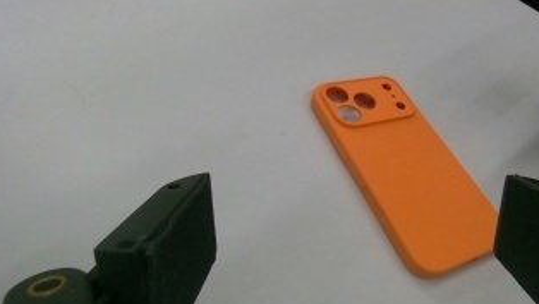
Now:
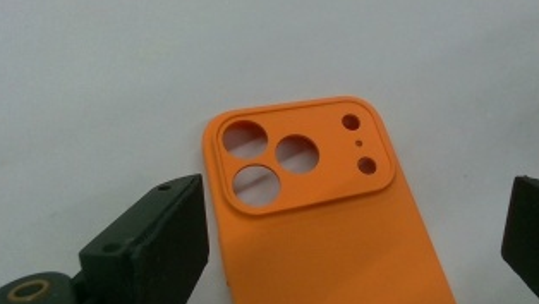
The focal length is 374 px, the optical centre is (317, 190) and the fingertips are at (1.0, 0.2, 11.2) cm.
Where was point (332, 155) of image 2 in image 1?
[382, 101]
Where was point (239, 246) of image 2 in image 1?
[350, 140]
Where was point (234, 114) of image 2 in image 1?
[328, 83]
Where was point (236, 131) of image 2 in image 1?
[331, 91]
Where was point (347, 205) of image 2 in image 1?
[396, 123]
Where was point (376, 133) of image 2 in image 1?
[400, 91]
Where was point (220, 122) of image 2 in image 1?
[322, 87]
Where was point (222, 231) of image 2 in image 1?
[339, 135]
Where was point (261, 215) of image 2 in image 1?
[355, 126]
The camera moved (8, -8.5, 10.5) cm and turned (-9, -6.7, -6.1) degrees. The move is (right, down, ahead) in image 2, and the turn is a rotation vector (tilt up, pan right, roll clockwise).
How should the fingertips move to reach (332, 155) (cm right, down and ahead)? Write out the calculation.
Same point in image 1: (382, 101)
Lens distortion: small
With the camera's turn undone = (382, 101) rotated by (9, 6.7, 6.1) degrees = (446, 43)
Parallax in x = 446 − 332 = 114 px
Pixels from centre = 446 − 317 = 129 px
Depth = (focal length × move right − pixels from centre × move ahead) / parallax = (374 × 8 − 129 × 10.5) / 114 = (2992 − 1354.5) / 114 = 1637.5 / 114 = 14.4 cm
Right of the camera = (x − centre x) × depth / focal length = (332 − 317) × 14.4 / 374 = 0.6 cm
Down from the camera = (y − centre y) × depth / focal length = (155 − 190) × 14.4 / 374 = -1.3 cm
From the fingertips = (right, down, depth) − fingertips = (0.6, -1.3, 14.4) − (1.0, 0.2, 11.2) = (-0.4, -1.5, 3.2) cm
Between the fingers? no
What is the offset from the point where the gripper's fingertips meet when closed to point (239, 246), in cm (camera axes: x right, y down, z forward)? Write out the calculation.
Same point in image 1: (350, 140)
Lens distortion: small
With the camera's turn undone = (350, 140) rotated by (9, 6.7, 6.1) degrees = (405, 83)
Parallax in x = 405 − 239 = 166 px
Pixels from centre = 405 − 317 = 88 px
Depth = (focal length × move right − pixels from centre × move ahead) / parallax = (374 × 8 − 88 × 10.5) / 166 = (2992 − 924) / 166 = 2068 / 166 = 12.5 cm
Right of the camera = (x − centre x) × depth / focal length = (239 − 317) × 12.5 / 374 = -2.6 cm
Down from the camera = (y − centre y) × depth / focal length = (246 − 190) × 12.5 / 374 = 1.9 cm
From the fingertips = (right, down, depth) − fingertips = (-2.6, 1.9, 12.5) − (1.0, 0.2, 11.2) = (-3.6, 1.7, 1.3) cm
Between the fingers? no
